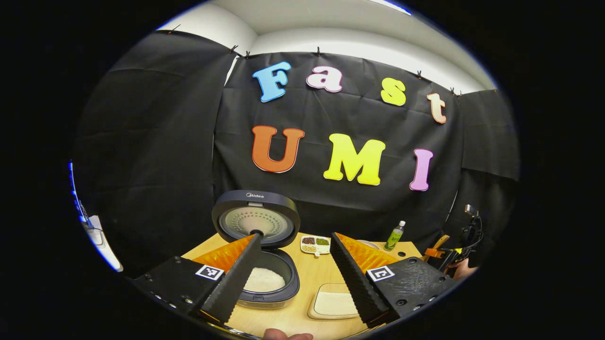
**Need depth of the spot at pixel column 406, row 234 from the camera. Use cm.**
70.0 cm

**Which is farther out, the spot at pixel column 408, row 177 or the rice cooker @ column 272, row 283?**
The spot at pixel column 408, row 177

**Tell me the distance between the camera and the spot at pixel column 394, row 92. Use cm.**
68.2 cm

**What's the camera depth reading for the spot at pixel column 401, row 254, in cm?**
53.2 cm

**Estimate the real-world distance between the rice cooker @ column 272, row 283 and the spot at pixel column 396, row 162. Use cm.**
88.8 cm

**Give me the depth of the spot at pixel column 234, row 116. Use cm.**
82.9 cm

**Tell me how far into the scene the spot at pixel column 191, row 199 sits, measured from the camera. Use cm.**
72.1 cm

